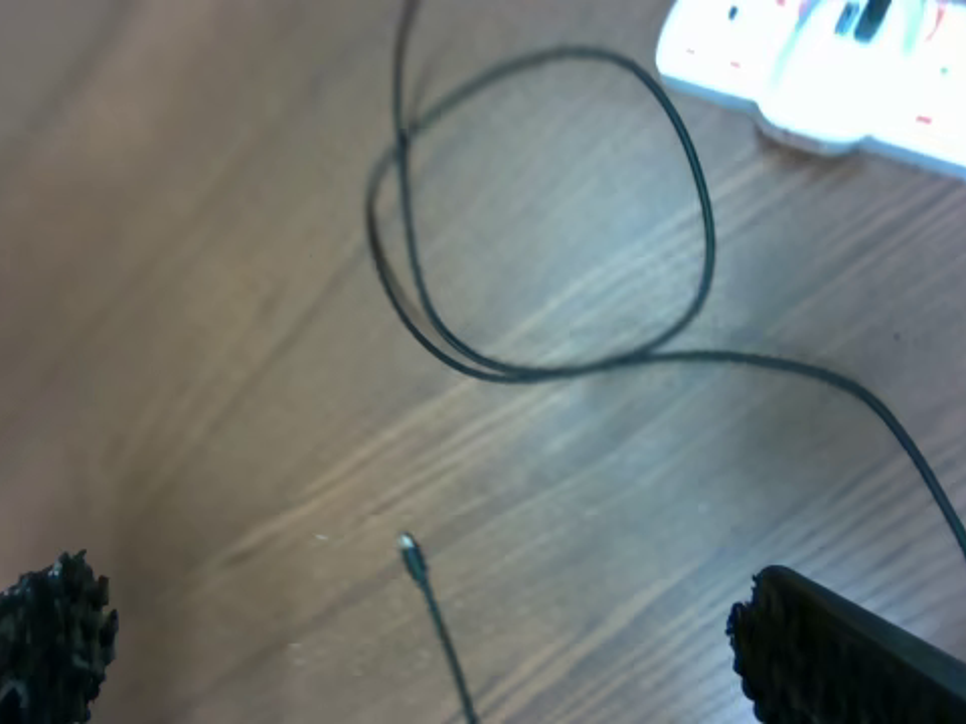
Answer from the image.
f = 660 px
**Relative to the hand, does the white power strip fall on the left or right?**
right

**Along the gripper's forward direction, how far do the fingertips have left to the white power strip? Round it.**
about 24 centimeters

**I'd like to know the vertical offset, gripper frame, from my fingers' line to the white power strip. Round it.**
up 6 centimeters

